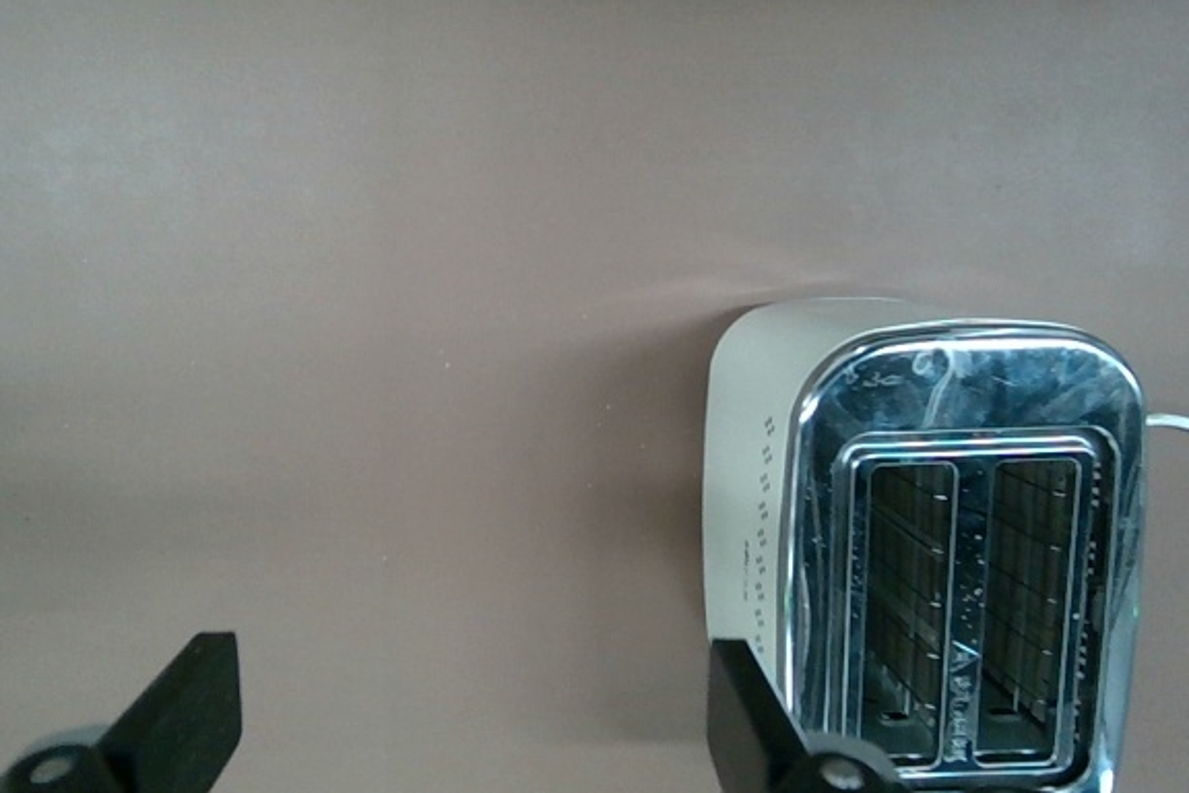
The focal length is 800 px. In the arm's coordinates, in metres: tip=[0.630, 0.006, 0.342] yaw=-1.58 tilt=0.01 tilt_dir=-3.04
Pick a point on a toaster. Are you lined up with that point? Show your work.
Toaster: pixel (925, 473)
Spot straight below the gripper: (510, 393)
Offset right in the picture ≈ 0.183 m
Offset up in the picture ≈ -0.012 m
Picture right, in the arm's axes = (cos(yaw), sin(yaw)) = (cos(-1.58), sin(-1.58)) = (-0.009, -1.000)
Picture up, in the arm's axes = (-sin(yaw), cos(yaw)) = (1.000, -0.009)
Move = offset right · picture right + offset up · picture up = 0.183 · (-0.009, -1.000) + (-0.012) · (1.000, -0.009) = (-0.014, -0.183) m
Goal = tip + move = (0.630, 0.006) + (-0.014, -0.183) = (0.616, -0.177) m
Distance to move = √((-0.014)² + (-0.183)²) = 0.184 m
Lined up (within 0.02 m)? 0.184 ≥ 0.02, so no
